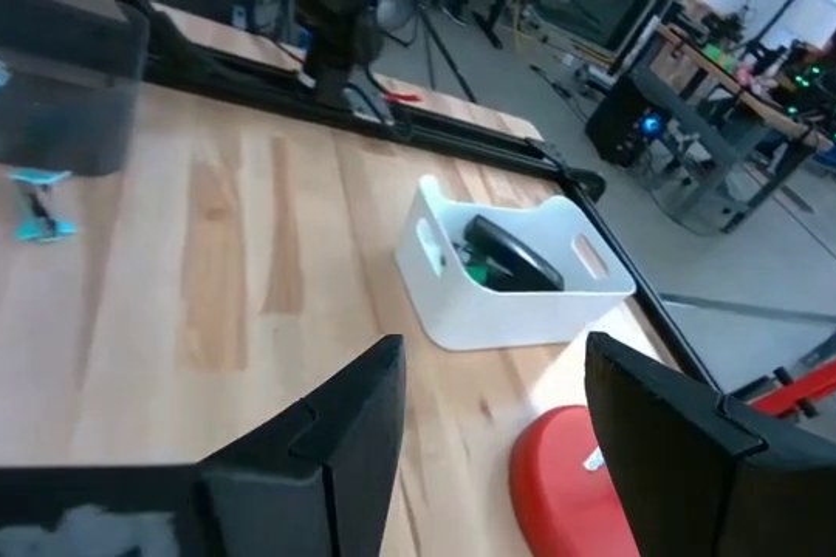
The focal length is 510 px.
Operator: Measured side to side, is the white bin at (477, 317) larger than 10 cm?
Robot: Yes.
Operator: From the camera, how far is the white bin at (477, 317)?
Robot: 0.391 m.
